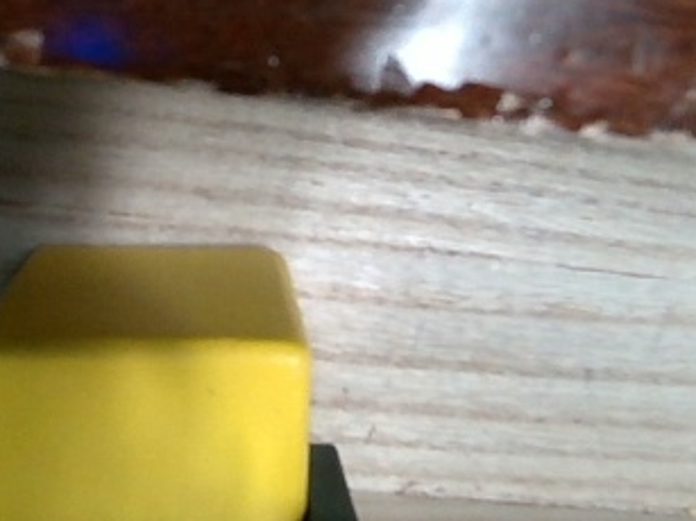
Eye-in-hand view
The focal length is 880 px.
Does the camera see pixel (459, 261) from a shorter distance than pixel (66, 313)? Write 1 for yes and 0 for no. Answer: 0
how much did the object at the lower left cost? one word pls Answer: Unknown
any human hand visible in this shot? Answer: No, there's no hand in view.
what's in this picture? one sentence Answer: A close-up of a yellow block-like object with rounded edges at the lower left, with a bit of something black beside it, against a pale wood-grain surface with a glossy reddish-brown strip along the top.
